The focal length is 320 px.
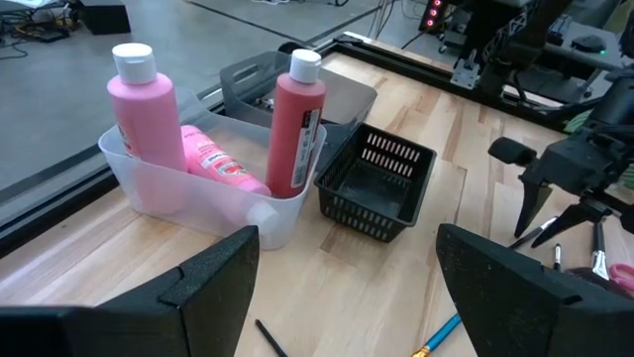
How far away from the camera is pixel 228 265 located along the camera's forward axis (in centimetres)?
7.9

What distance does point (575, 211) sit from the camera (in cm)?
34.6

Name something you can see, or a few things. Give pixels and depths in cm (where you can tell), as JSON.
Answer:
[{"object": "black basket", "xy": [381, 183], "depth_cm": 43.0}, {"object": "clear bin", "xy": [207, 198]}]

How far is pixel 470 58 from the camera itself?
75.4 cm

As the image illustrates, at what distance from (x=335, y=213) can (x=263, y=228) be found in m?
0.088

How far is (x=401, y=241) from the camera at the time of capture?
14.18 inches

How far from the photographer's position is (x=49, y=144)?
1.578 metres

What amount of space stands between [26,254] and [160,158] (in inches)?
5.55

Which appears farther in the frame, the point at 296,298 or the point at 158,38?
the point at 158,38

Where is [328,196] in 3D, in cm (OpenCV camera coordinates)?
(0.9, 1.6, 34.2)

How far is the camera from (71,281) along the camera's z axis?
0.873ft

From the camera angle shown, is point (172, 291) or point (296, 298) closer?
point (172, 291)

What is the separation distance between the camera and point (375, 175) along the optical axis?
44.1cm

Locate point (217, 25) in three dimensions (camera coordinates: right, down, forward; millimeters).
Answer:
(-974, -1487, 3034)

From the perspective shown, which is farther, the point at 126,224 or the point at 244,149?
the point at 244,149

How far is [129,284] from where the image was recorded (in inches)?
10.74

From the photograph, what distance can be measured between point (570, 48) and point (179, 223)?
3.816ft

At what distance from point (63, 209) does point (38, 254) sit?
0.149ft
